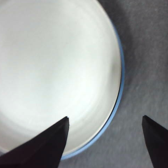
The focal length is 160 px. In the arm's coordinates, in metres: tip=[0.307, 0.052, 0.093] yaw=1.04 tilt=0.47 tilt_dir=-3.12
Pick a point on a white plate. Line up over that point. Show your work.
White plate: at (50, 70)
Where the gripper would land: (120, 109)
Gap right in the image ≈ -0.088 m
Gap up in the image ≈ 0.048 m
Image right, in the arm's axes = (cos(yaw), sin(yaw)) = (cos(1.04), sin(1.04)) = (0.506, 0.862)
Image up, in the arm's axes = (-sin(yaw), cos(yaw)) = (-0.862, 0.506)
Move = gap right · image right + gap up · image up = -0.088 · (0.506, 0.862) + 0.048 · (-0.862, 0.506) = (-0.086, -0.052) m
Goal = tip + move = (0.307, 0.052) + (-0.086, -0.052) = (0.221, 0.000) m
Length of the move = √((-0.086)² + (-0.052)²) = 0.100 m
Lined up before moving (within 0.02 m)? 0.100 ≥ 0.02, so no
